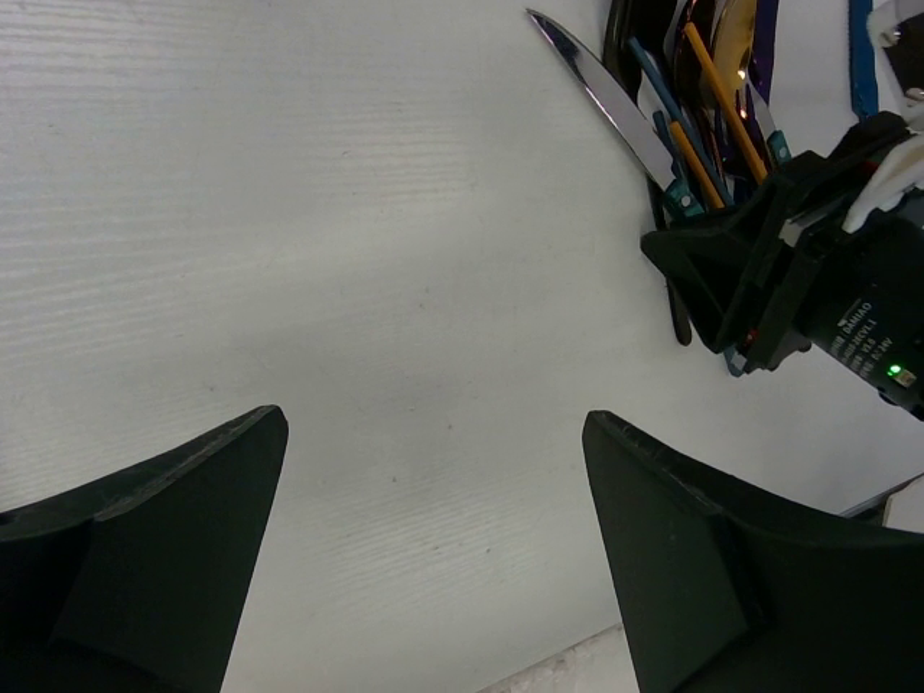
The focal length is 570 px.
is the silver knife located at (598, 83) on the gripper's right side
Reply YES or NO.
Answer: YES
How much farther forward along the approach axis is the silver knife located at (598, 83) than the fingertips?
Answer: 8 inches
